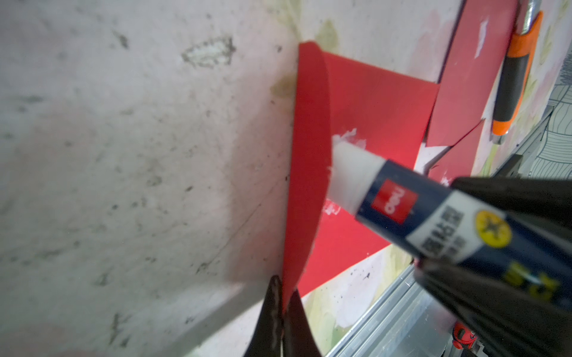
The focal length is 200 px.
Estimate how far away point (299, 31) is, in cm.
6.9
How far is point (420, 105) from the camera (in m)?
0.122
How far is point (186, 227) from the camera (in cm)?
6.7
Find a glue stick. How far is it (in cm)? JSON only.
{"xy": [436, 221], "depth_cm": 5.8}
